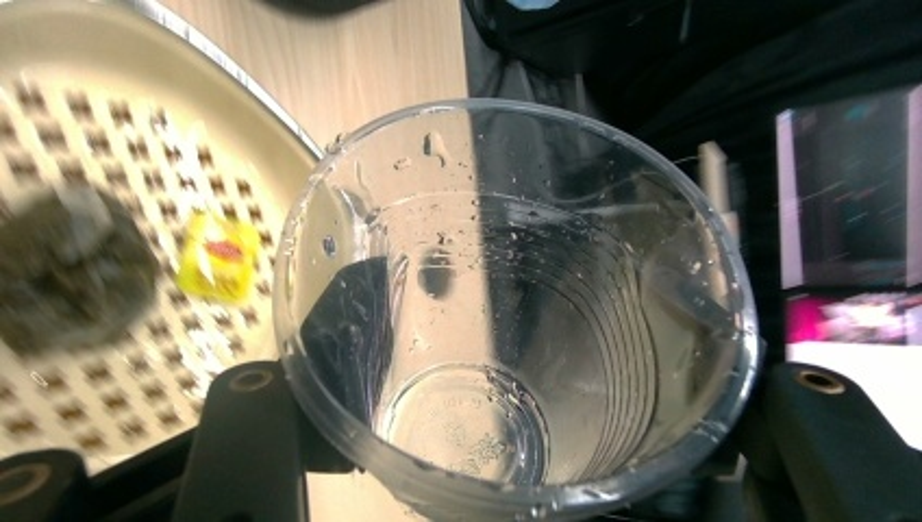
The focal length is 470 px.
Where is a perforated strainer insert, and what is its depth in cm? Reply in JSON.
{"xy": [66, 72], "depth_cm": 14.1}
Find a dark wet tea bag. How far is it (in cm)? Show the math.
Pixel: (66, 266)
Endpoints: (79, 188), (79, 351)
Apparent size = 351 − 188 = 163 px
Real size ≈ 5.0 cm
Depth = focal length × real size ÷ apparent size = 470 × 5.0 ÷ 163 = 14.4 cm
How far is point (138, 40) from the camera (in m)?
0.143
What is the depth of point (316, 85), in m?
0.348
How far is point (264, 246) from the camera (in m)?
0.195
